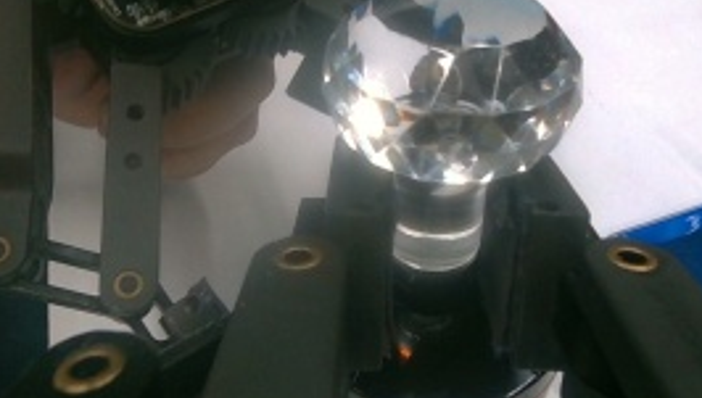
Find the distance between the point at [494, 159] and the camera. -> The camera is 7.8 cm from the point at [494, 159].
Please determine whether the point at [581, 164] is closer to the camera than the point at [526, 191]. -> No.
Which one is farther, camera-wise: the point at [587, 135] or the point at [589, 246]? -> I'd go with the point at [587, 135].
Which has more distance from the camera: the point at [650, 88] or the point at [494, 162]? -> The point at [650, 88], it's more distant.
